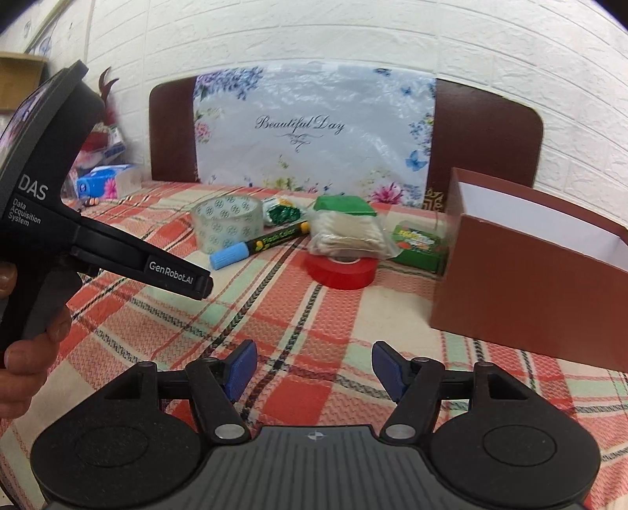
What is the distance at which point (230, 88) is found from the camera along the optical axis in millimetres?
457

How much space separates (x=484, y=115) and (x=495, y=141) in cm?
4.9

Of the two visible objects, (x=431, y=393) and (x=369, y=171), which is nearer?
(x=431, y=393)

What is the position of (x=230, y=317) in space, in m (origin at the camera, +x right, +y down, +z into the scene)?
(-0.079, 0.039, 0.243)

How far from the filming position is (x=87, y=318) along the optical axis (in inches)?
8.50

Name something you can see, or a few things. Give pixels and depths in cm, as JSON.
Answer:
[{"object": "floral plastic sheet", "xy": [314, 130], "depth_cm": 46.4}, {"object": "plaid tablecloth", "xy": [314, 314], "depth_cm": 25.4}, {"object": "white brick-pattern wall", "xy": [314, 35], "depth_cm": 39.1}]

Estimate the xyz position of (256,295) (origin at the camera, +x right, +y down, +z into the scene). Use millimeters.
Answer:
(-61, 21, 271)

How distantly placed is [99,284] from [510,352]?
1.432 ft

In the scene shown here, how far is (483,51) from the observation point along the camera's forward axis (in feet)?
1.087

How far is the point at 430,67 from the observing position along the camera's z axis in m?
0.377

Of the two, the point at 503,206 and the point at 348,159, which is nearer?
the point at 503,206

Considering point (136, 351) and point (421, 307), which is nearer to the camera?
point (136, 351)

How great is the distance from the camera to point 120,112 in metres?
0.541

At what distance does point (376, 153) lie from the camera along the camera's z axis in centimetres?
45.9

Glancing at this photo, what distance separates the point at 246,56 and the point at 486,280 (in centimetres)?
55.9

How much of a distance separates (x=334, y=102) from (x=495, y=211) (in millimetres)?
317

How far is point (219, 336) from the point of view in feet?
0.728

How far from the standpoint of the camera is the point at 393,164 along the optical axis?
0.460 m
